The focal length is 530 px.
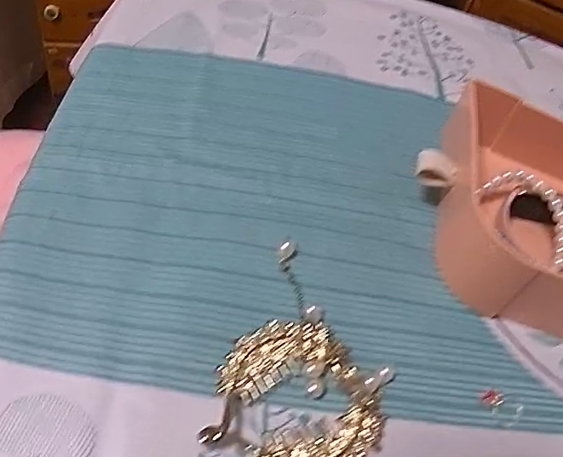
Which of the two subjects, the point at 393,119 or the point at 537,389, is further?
the point at 393,119

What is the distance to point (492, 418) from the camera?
217 mm

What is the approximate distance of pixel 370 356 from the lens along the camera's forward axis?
228 millimetres

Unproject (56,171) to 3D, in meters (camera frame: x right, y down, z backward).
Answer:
(-0.122, -0.035, -0.269)

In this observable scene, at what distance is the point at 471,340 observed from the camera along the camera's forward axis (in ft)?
0.789

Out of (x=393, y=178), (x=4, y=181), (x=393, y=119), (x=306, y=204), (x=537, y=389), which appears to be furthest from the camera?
(x=4, y=181)

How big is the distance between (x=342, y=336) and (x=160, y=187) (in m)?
0.121

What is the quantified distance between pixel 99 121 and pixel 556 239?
0.874 ft

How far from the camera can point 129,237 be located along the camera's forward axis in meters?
0.250

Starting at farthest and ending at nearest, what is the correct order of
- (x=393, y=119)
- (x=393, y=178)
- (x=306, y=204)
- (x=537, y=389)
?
1. (x=393, y=119)
2. (x=393, y=178)
3. (x=306, y=204)
4. (x=537, y=389)

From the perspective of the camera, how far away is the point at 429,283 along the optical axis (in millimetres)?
257

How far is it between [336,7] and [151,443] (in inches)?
14.39

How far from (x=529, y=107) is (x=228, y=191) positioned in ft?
0.618

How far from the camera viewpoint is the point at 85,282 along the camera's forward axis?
9.11 inches

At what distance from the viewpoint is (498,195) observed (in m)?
0.296

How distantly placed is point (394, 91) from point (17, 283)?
0.873ft

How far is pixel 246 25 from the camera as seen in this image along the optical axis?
37.6cm

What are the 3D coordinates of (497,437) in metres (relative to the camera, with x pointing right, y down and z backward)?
(0.101, 0.093, -0.212)

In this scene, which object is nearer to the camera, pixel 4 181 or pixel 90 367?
pixel 90 367

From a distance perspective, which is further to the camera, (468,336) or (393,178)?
(393,178)

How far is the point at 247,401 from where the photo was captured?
0.208 metres

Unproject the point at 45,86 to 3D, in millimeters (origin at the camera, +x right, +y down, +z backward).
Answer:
(-583, -380, -1196)
